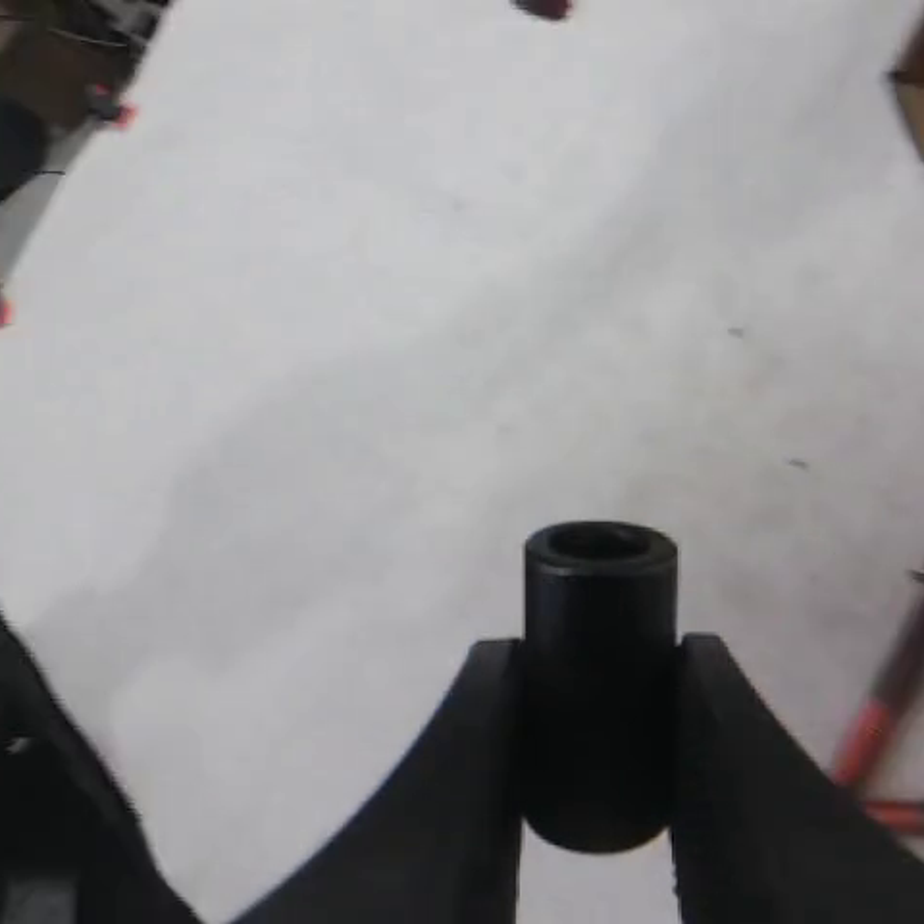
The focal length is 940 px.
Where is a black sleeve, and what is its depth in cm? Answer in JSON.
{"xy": [601, 713], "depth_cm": 10.4}
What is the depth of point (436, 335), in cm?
42.2
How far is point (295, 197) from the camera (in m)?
0.505
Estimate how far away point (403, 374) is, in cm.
42.4
